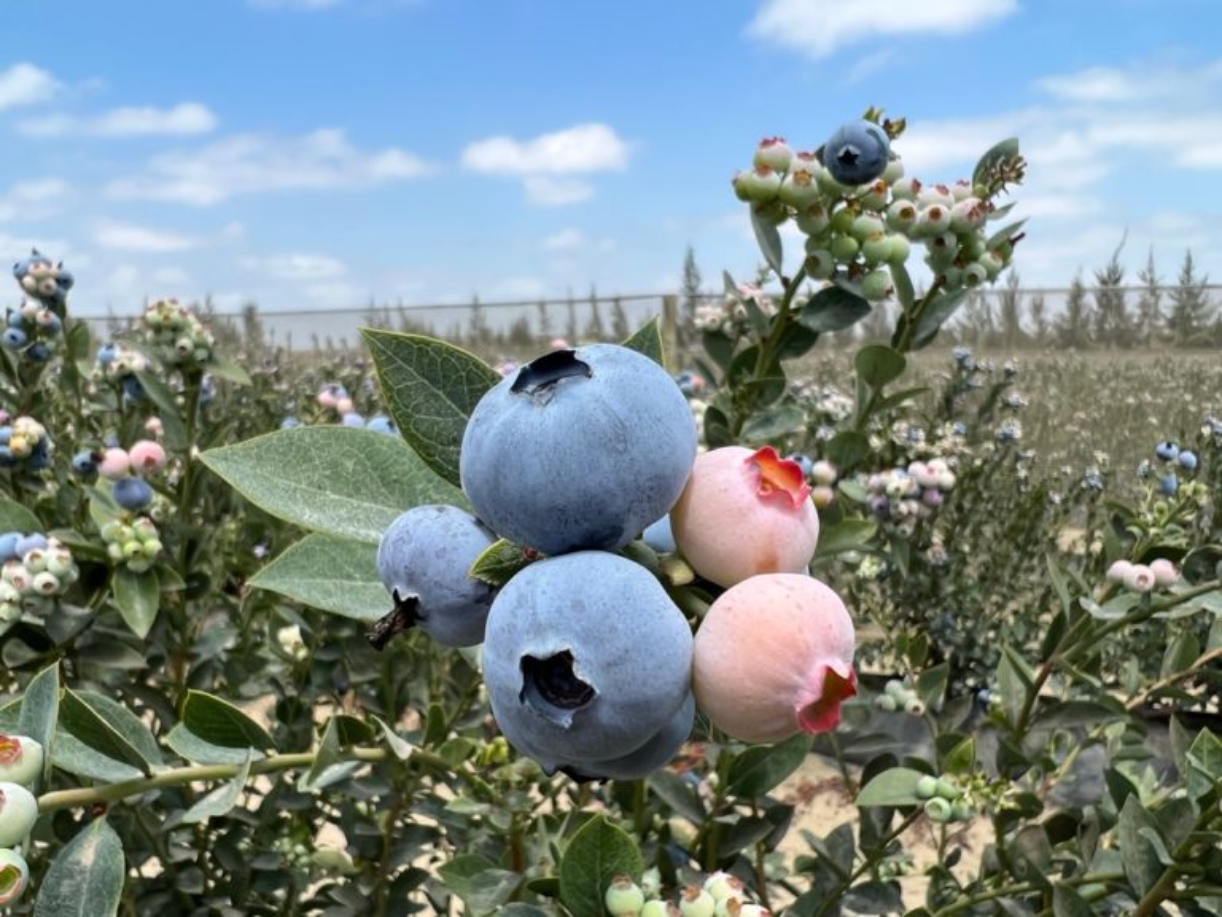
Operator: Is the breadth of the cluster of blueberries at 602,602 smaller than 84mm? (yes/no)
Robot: Yes.
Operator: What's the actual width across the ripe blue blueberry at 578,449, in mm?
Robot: 19mm.
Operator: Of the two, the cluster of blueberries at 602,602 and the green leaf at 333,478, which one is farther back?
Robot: The green leaf.
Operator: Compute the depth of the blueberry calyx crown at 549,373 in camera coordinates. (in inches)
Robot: 5in.
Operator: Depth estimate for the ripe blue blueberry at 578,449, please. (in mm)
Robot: 120mm.
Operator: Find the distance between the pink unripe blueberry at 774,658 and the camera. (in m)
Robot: 0.12m.
